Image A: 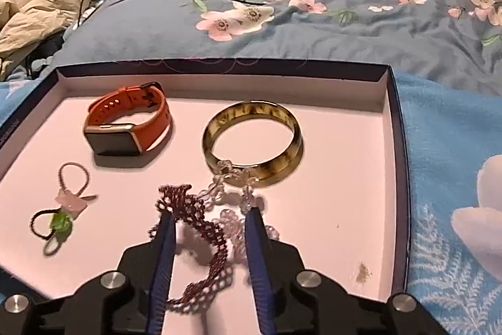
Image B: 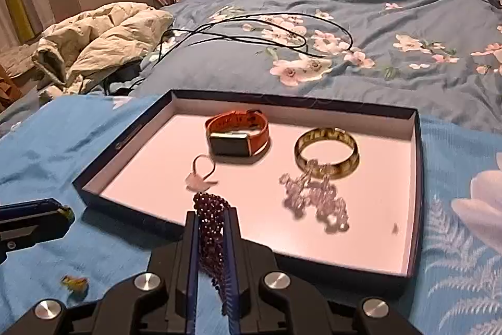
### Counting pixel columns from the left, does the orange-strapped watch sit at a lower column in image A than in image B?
Yes.

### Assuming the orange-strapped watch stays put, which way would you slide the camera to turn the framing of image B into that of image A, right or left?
Right.

